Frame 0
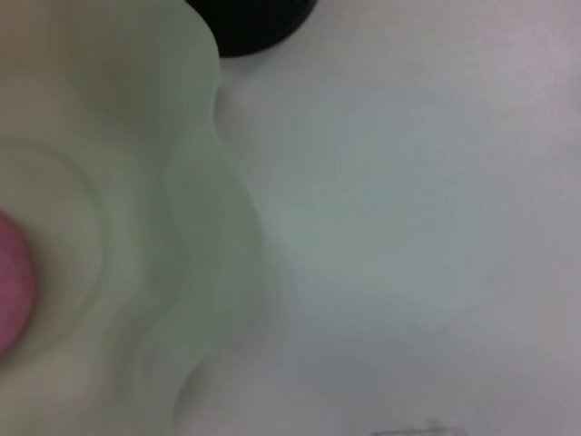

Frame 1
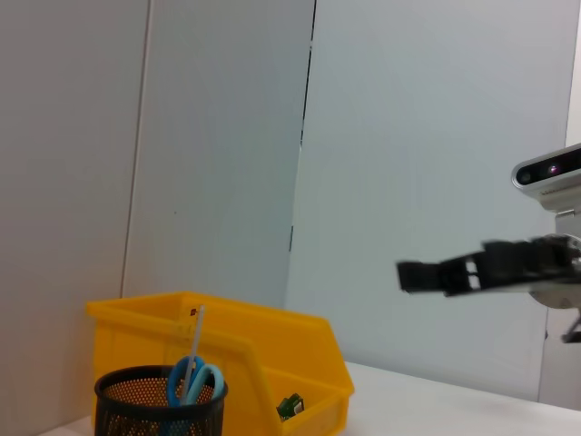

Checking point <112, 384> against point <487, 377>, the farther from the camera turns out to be point <487, 377>.
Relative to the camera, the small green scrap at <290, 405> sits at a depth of 52.1 cm.
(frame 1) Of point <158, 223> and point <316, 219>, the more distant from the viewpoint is point <316, 219>.
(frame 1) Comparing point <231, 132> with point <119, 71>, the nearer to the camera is point <119, 71>.
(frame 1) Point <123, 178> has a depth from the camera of 56.9 cm.
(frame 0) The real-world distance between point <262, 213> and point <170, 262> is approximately 4.0 cm.
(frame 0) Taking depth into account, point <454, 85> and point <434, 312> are 9.0 cm apart.
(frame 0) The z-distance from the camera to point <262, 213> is 21.4 cm.
